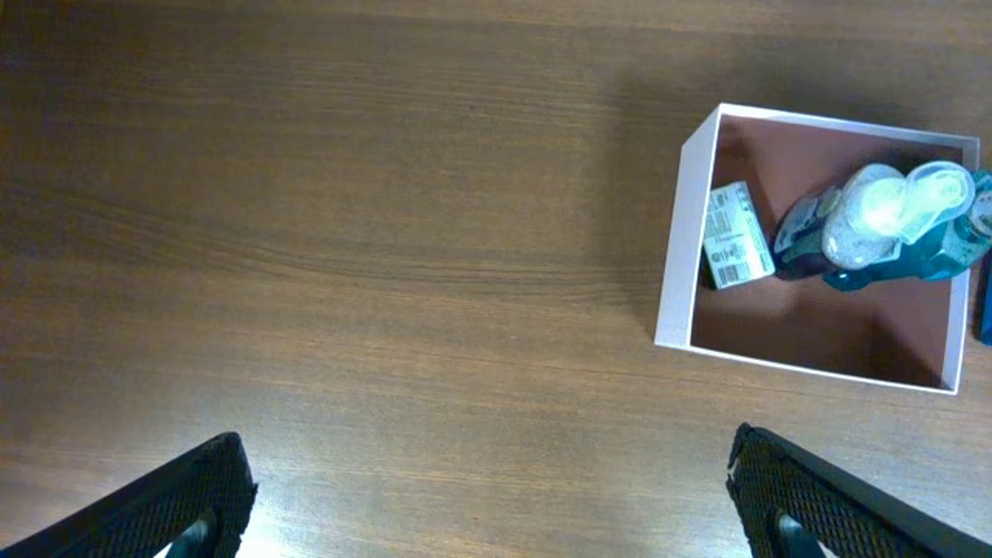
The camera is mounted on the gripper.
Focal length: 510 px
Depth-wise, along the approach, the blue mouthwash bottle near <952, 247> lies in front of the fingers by 8.9 in.
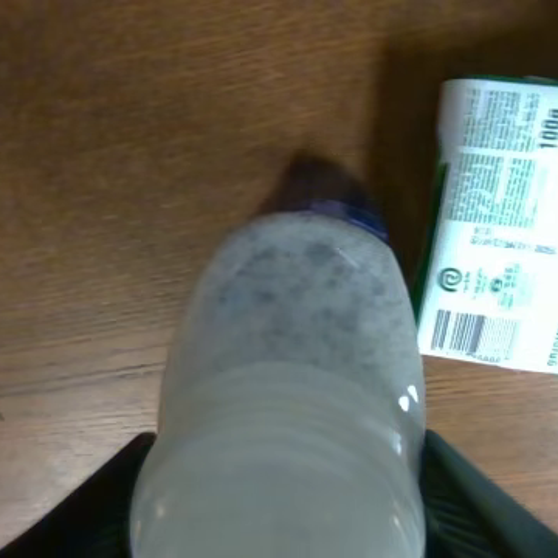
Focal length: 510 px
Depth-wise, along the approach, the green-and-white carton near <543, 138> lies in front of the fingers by 2.7 in.
